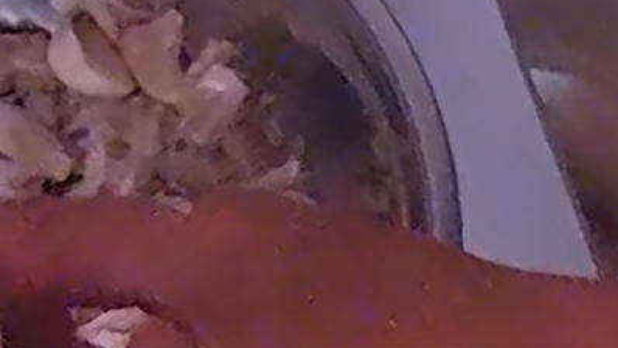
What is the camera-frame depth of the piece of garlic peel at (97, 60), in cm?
32.4
